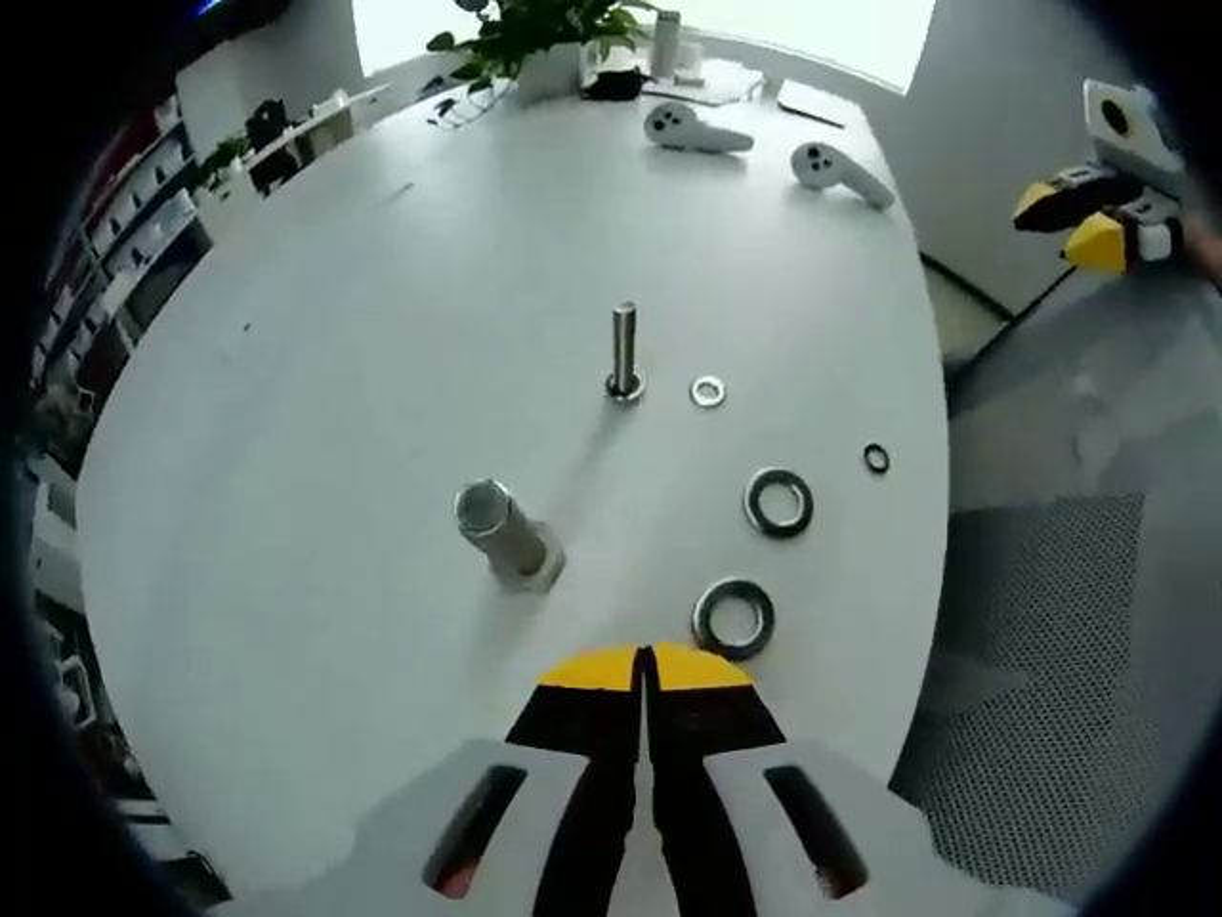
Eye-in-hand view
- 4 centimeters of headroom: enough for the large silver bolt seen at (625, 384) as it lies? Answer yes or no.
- No.
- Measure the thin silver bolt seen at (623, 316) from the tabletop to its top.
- 6.0 centimeters.
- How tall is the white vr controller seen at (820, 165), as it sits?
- 4.9 centimeters.
